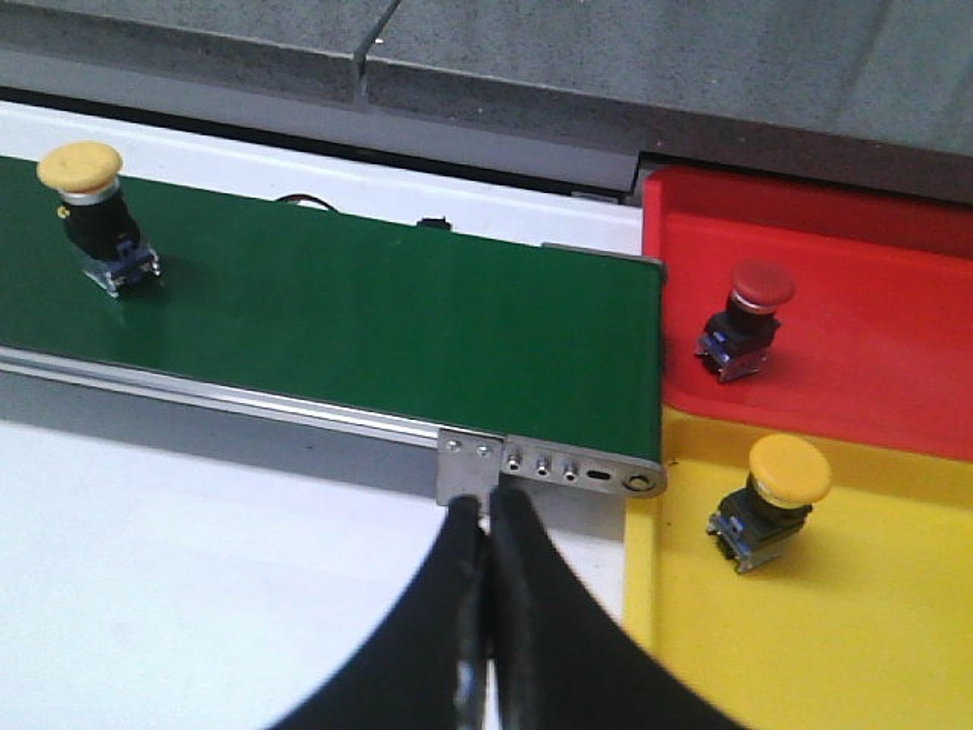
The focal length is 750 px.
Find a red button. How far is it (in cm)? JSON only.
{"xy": [762, 282], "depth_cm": 44.3}
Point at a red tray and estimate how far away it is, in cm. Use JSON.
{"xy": [870, 365], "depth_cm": 50.6}
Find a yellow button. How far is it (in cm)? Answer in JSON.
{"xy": [79, 166], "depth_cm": 37.0}
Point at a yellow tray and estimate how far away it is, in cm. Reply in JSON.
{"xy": [846, 631], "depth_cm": 38.0}
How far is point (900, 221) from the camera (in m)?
0.580
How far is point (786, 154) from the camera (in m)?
0.551
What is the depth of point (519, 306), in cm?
43.0
